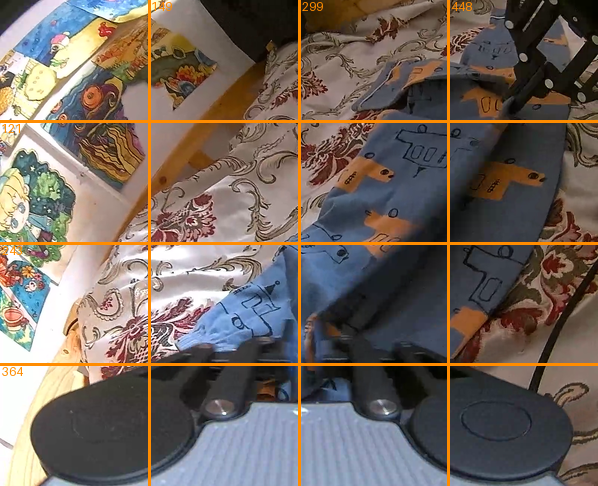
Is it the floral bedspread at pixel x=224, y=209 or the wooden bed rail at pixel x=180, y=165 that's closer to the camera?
The floral bedspread.
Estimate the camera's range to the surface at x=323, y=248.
Approx. 229 millimetres.
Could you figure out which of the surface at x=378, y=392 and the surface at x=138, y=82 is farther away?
The surface at x=138, y=82.
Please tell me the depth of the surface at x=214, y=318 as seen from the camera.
Approx. 206 millimetres.
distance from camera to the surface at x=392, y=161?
Approx. 241 millimetres.
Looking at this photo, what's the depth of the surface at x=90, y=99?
Approx. 523 millimetres.
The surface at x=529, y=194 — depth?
Approx. 132 millimetres.
